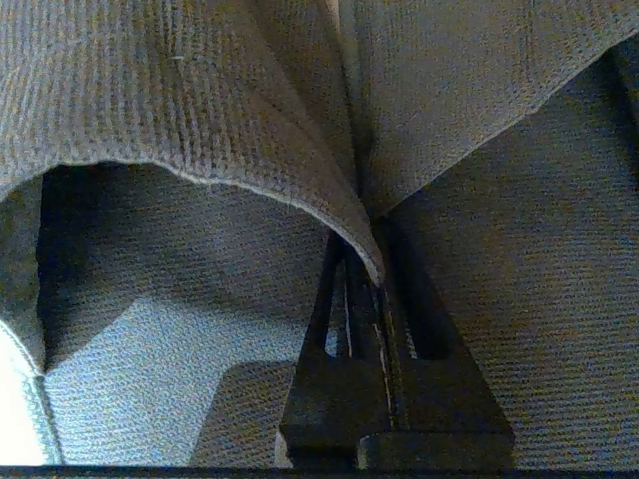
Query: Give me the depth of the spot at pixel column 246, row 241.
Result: 4.7 in
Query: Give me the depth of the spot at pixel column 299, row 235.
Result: 4.8 in
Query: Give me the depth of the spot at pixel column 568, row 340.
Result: 4.8 in
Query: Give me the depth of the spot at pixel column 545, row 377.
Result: 4.7 in
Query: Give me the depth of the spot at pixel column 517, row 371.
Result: 4.7 in
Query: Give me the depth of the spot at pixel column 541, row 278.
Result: 4.9 in
